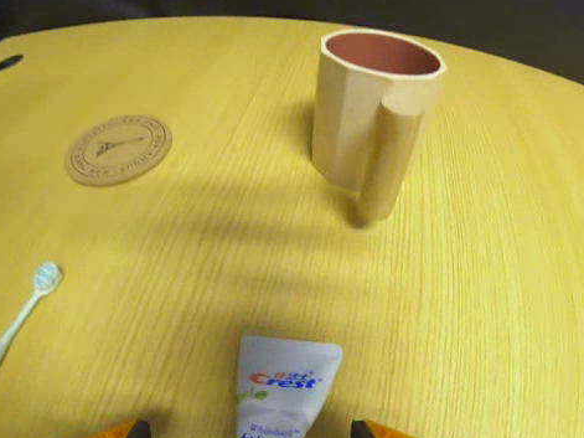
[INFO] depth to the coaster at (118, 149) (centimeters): 30.4
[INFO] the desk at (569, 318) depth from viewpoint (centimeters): 21.7
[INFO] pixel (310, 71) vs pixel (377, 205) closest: pixel (377, 205)
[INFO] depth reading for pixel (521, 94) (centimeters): 41.1
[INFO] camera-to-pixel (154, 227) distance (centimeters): 25.2
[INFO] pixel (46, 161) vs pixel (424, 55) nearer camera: pixel (424, 55)
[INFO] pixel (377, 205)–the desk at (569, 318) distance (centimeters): 16.3
